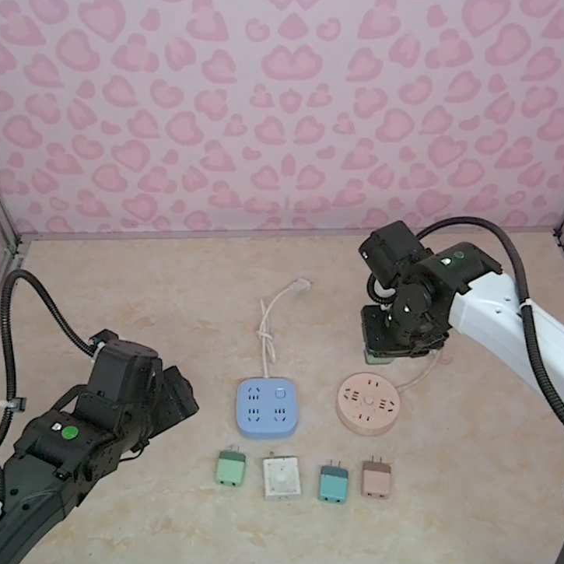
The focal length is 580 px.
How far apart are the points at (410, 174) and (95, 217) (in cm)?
65.7
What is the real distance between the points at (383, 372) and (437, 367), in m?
0.10
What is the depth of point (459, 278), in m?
0.60
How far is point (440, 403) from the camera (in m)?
0.97
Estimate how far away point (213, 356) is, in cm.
104.4
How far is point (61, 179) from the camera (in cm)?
116.0
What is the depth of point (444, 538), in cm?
85.0
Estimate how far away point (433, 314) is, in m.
0.59
